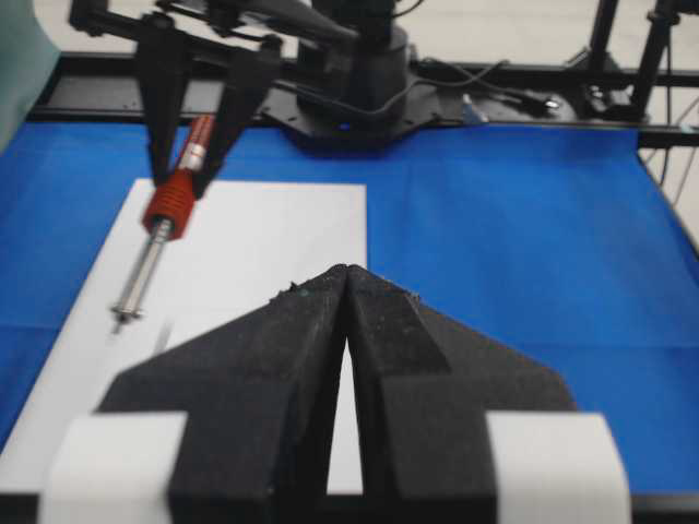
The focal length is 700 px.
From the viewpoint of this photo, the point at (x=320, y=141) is 75.6 cm away.
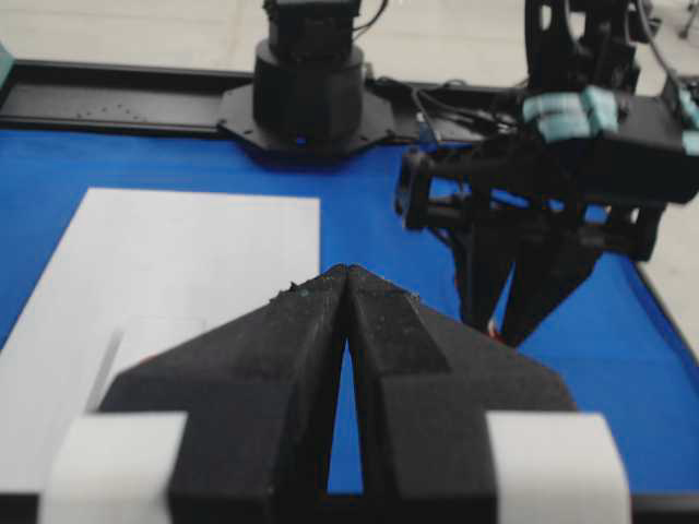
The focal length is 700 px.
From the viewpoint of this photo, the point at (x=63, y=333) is 48.9 cm away.
